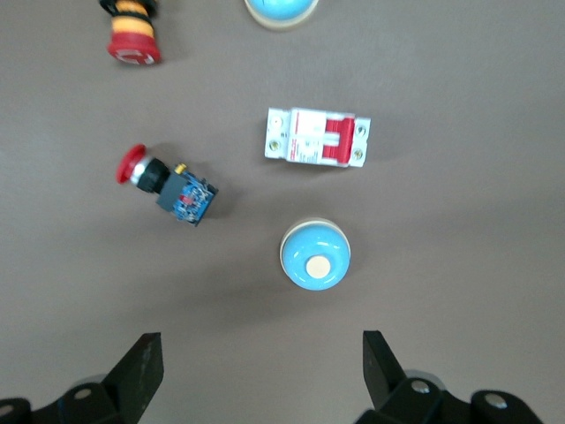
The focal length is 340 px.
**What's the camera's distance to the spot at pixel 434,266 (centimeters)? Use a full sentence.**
From the viewpoint of this photo, the spot at pixel 434,266 is 32.4 centimeters away.

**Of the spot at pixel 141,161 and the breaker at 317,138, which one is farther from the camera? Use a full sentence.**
Between the breaker at 317,138 and the spot at pixel 141,161, the greater distance from the camera belongs to the spot at pixel 141,161.

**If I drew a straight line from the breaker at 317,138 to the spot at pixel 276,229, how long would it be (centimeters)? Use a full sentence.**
The 3D distance between the breaker at 317,138 and the spot at pixel 276,229 comes to 10.9 centimeters.

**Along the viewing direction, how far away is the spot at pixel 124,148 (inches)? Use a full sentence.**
Relative to the camera, the spot at pixel 124,148 sits at a depth of 11.8 inches.

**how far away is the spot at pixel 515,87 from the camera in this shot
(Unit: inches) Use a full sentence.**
Measured from the camera, the spot at pixel 515,87 is 11.4 inches away.

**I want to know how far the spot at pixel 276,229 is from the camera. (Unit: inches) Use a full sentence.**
Looking through the camera, the spot at pixel 276,229 is about 12.5 inches away.

